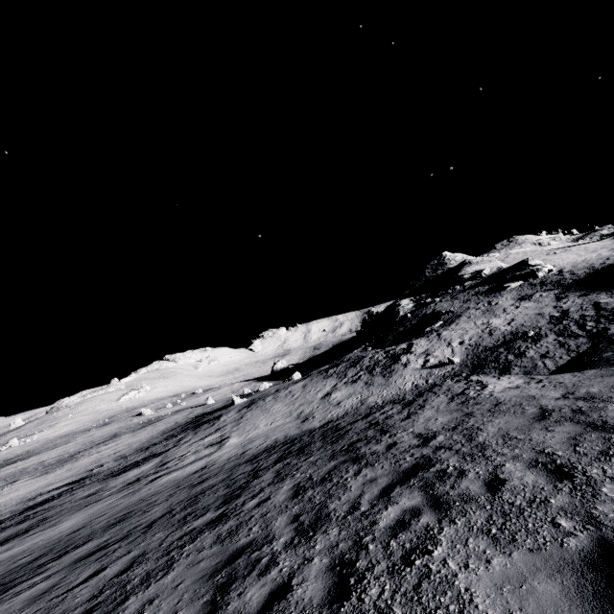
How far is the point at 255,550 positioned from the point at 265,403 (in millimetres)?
22402

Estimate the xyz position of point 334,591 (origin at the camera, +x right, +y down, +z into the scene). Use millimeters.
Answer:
(375, 3898, 4207)

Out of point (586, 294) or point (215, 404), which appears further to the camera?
point (215, 404)

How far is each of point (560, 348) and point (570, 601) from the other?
16.3 meters

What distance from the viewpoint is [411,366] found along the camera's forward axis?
75.3 feet

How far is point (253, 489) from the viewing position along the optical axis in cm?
968

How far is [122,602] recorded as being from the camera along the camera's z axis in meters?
5.72

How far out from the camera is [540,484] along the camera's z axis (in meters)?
5.12

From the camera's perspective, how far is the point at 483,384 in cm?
1455

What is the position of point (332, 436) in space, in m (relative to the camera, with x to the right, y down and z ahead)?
(1.09, 5.57, 13.15)

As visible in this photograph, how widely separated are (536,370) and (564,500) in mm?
12170

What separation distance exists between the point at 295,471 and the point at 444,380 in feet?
38.5

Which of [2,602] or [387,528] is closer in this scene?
[387,528]

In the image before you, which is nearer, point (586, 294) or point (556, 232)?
point (586, 294)

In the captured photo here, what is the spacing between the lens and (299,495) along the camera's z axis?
7973mm

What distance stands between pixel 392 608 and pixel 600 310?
22341 millimetres

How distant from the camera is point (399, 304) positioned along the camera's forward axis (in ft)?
190

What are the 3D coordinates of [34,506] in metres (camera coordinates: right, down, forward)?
(-16.53, 12.06, 18.59)

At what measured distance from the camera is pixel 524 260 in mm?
44375

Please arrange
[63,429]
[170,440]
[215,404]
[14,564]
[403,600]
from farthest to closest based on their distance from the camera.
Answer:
[63,429] > [215,404] > [170,440] > [14,564] > [403,600]

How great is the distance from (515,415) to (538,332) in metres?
13.6

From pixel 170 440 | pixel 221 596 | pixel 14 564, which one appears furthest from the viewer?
pixel 170 440

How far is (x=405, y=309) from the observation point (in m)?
56.0
